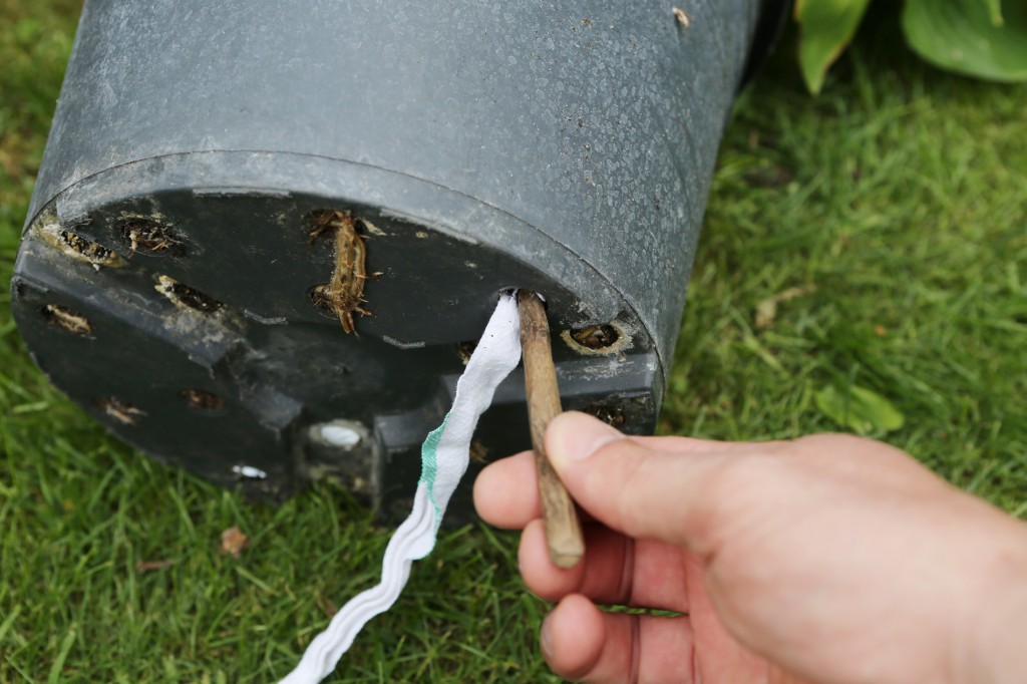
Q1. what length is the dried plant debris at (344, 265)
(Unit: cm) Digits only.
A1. 4.2

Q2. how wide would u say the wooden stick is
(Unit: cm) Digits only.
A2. 1.3

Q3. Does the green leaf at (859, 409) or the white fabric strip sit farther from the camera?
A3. green leaf

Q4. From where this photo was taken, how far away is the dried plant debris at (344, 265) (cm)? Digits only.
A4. 54.7

